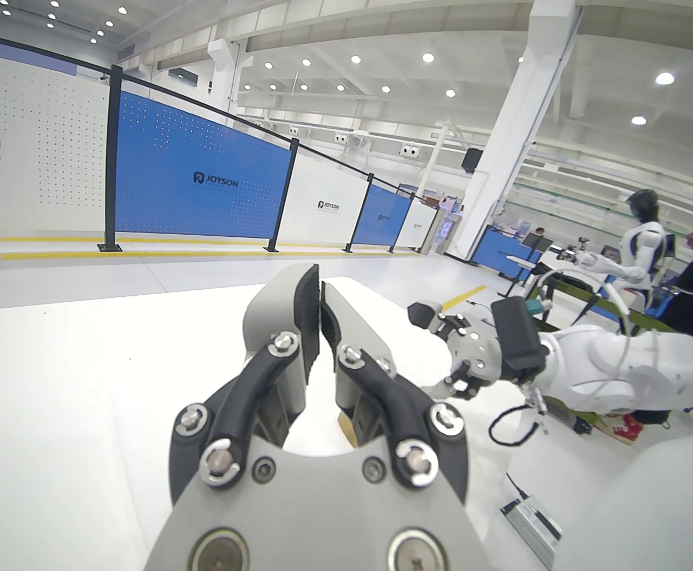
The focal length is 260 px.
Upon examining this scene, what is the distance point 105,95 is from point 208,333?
1.973m

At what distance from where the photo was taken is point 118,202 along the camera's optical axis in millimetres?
1739

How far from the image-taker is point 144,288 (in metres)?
1.525

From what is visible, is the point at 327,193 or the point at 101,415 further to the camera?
the point at 327,193

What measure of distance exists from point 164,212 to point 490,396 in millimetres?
2320

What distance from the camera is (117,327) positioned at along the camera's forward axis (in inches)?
14.71

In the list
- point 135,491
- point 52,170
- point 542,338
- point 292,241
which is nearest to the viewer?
point 135,491

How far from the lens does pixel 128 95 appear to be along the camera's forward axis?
1.510 meters

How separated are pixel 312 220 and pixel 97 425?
310.8cm

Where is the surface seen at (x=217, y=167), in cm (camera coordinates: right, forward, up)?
(-90.7, 211.3, 100.7)

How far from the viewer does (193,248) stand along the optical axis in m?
2.205

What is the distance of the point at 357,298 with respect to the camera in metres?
0.754

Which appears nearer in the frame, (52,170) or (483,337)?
(483,337)

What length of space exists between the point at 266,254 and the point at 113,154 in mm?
1425

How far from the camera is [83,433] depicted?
0.781ft

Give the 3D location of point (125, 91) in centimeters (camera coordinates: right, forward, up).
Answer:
(-125.6, 148.8, 122.7)

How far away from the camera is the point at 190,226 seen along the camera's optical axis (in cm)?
216.8
